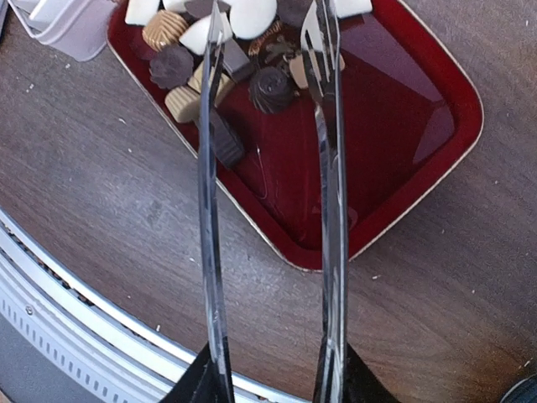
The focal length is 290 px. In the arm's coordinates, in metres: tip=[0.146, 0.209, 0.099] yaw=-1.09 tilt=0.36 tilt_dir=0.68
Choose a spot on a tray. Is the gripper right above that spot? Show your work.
Tray: at (403, 126)
Spot straight below the gripper: (286, 273)
Offset right in the picture ≈ 0.079 m
Offset up in the picture ≈ 0.097 m
Picture right, in the arm's axes = (cos(yaw), sin(yaw)) = (cos(-1.09), sin(-1.09)) = (0.462, -0.887)
Picture up, in the arm's axes = (-sin(yaw), cos(yaw)) = (0.887, 0.462)
Move = offset right × picture right + offset up × picture up = 0.079 × (0.462, -0.887) + 0.097 × (0.887, 0.462) = (0.123, -0.025) m
New position = tip + move = (0.146, 0.209) + (0.123, -0.025) = (0.269, 0.184) m
Distance to move = √(0.123² + (-0.025)²) = 0.126 m
Lined up (within 0.02 m)? 0.126 ≥ 0.02, so no
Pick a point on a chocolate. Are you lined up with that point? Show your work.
Chocolate: at (270, 88)
Spot straight below the gripper: (286, 273)
Offset right in the picture ≈ -0.006 m
Offset up in the picture ≈ 0.114 m
Picture right, in the arm's axes = (cos(yaw), sin(yaw)) = (cos(-1.09), sin(-1.09)) = (0.462, -0.887)
Picture up, in the arm's axes = (-sin(yaw), cos(yaw)) = (0.887, 0.462)
Move = offset right × picture right + offset up × picture up = -0.006 × (0.462, -0.887) + 0.114 × (0.887, 0.462) = (0.098, 0.058) m
New position = tip + move = (0.146, 0.209) + (0.098, 0.058) = (0.244, 0.267) m
Distance to move = √(0.098² + 0.058²) = 0.114 m
Lined up (within 0.02 m)? 0.114 ≥ 0.02, so no
